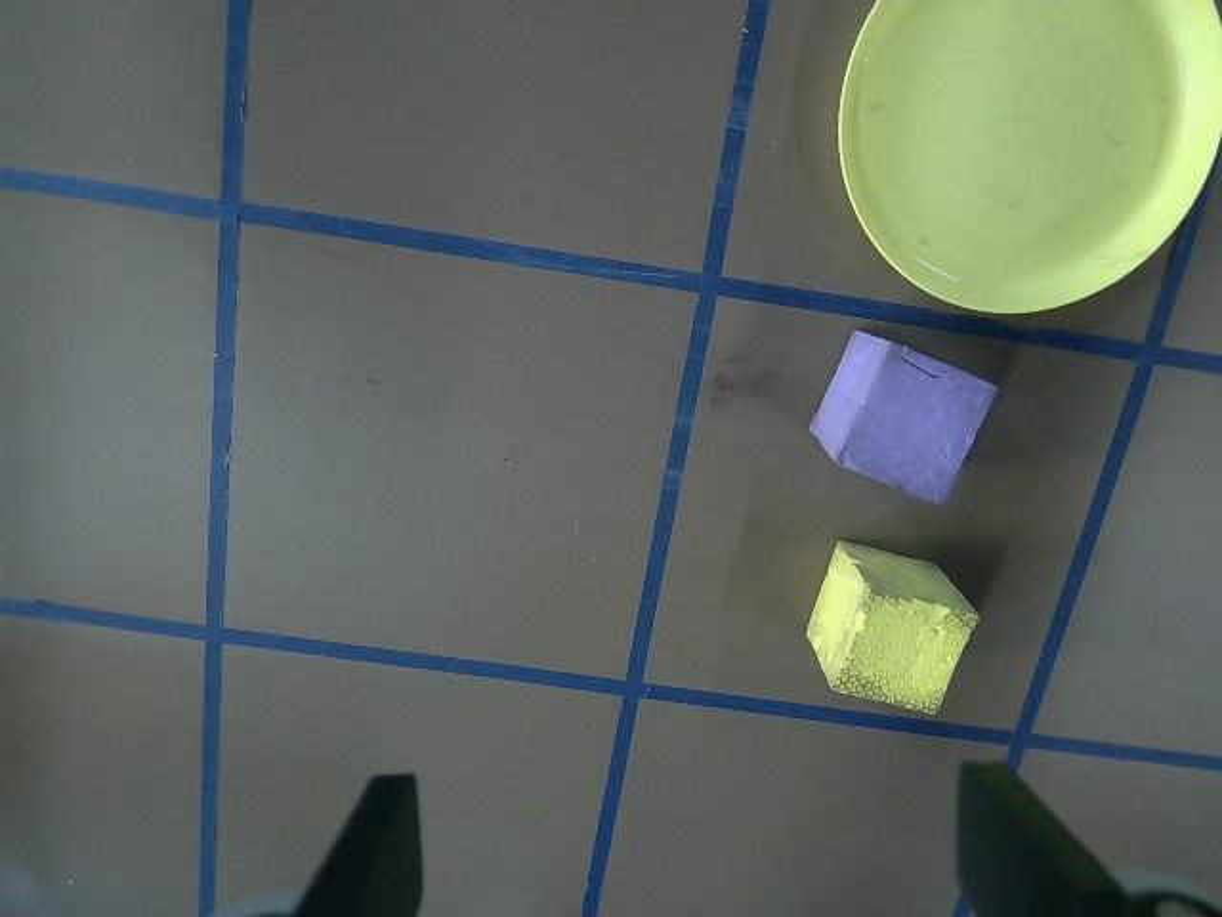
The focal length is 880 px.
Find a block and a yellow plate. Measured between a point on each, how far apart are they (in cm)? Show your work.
Block: at (888, 631), depth ≈ 44.5 cm
Yellow plate: at (1028, 142), depth ≈ 43.7 cm
Difference in the image plane ≈ 25.3 cm
Depth difference = 44.5 - 43.7 = 0.8 cm
Total distance = √(difference in the image plane² + depth difference²) = √(25.3² + 0.8²) = 25.3 cm
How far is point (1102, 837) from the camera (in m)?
0.56
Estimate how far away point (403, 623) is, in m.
0.51
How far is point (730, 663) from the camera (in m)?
0.52
